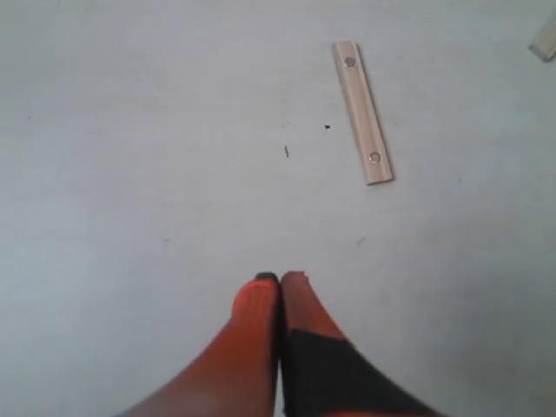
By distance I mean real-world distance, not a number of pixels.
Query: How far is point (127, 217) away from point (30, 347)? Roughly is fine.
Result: approx 9 cm
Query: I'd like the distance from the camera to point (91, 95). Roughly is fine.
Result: The camera is 30 cm from point (91, 95).
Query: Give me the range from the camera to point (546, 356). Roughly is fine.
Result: Point (546, 356) sits about 29 cm away.
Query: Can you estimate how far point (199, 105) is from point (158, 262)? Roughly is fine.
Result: Around 11 cm, point to point.
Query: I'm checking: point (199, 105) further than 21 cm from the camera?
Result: Yes.
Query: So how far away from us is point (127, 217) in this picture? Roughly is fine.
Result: Maybe 28 cm.
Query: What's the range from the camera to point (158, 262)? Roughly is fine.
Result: About 28 cm.
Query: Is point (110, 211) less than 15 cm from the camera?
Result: No.
